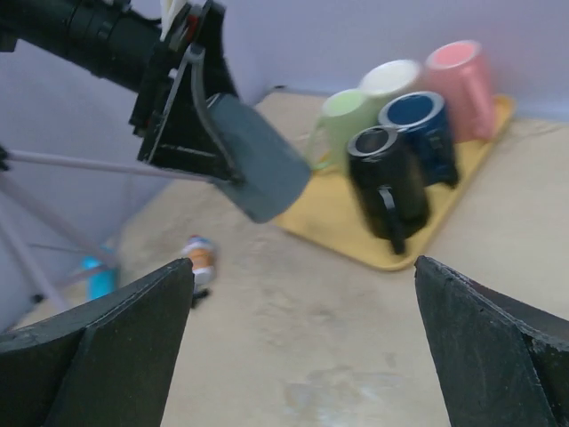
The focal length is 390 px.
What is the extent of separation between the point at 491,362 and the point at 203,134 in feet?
0.839

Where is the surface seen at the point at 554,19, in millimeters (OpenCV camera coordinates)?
(296, -213, 405)

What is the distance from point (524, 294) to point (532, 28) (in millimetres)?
307

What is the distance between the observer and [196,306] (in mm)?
495

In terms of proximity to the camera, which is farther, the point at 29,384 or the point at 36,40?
the point at 36,40

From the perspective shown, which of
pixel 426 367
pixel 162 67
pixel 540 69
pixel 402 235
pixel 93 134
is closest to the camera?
pixel 162 67

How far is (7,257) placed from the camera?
26.94 inches

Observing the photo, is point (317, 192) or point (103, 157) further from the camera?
point (103, 157)

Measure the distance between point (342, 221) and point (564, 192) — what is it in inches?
9.65

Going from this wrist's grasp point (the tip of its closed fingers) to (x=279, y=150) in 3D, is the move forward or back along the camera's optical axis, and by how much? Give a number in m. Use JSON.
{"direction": "forward", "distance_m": 0.175}

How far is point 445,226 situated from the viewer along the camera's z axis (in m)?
0.422

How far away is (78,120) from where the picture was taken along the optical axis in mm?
678

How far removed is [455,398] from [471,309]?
3.1 cm

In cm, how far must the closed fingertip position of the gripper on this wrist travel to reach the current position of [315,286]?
30.0

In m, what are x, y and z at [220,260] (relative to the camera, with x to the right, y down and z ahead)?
(-0.088, 0.064, 0.538)

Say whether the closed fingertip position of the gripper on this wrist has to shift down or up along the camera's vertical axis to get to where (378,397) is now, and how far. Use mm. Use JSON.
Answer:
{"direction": "down", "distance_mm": 132}

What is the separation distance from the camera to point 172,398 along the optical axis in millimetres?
416

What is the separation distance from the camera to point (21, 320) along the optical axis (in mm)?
644

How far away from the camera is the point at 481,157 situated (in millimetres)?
468

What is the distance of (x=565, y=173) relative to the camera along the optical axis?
0.404m

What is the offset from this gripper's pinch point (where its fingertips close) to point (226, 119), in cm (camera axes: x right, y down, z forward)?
(-5.1, -10.1, 15.5)

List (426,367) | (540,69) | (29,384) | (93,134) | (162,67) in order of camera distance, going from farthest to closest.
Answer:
(93,134) > (540,69) > (426,367) > (162,67) > (29,384)

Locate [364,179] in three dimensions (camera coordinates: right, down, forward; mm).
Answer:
(83, -35, 396)

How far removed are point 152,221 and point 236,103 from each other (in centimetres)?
42.4

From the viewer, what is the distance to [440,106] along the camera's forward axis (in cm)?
42.0

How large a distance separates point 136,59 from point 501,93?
1.505 ft

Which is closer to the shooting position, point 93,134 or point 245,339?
point 245,339
